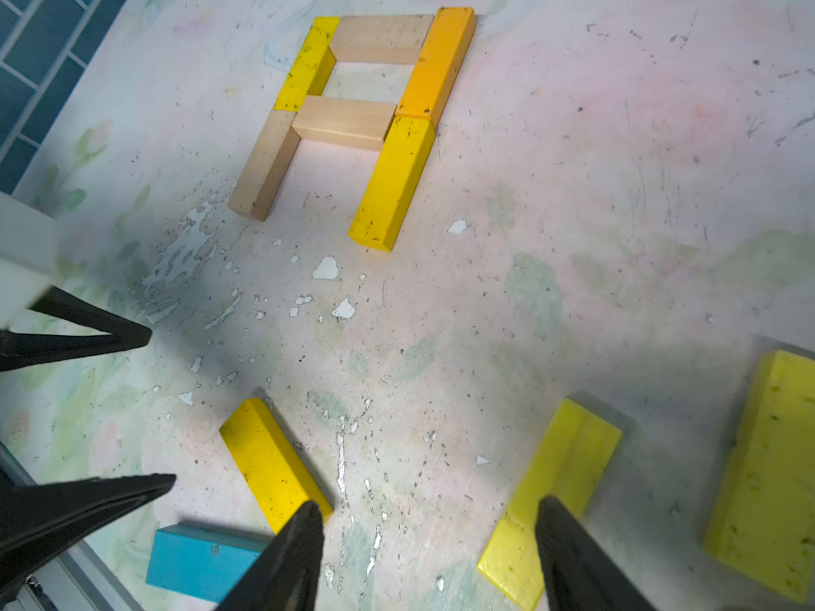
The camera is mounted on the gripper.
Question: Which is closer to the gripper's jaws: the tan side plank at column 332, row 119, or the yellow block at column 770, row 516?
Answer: The yellow block.

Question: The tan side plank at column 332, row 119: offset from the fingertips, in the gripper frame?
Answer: 7.2 cm to the left, 9.6 cm up, 24.7 cm forward.

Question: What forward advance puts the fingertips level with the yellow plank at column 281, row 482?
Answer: 8.1 cm.

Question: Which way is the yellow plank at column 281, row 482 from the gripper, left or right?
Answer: Left.

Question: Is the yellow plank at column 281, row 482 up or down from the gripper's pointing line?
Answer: Down.

